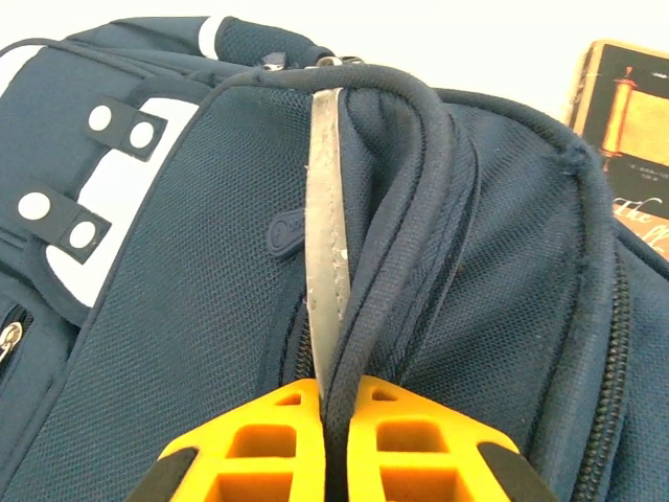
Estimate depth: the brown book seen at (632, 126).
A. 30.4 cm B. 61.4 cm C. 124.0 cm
A
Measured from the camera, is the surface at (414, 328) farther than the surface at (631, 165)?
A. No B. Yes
A
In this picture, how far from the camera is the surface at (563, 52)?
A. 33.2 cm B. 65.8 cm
A
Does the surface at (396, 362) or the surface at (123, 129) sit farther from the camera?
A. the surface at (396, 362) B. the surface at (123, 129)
B
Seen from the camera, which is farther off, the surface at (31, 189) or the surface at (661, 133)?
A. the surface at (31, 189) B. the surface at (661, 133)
B
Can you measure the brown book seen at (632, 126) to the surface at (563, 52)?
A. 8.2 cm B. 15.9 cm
A
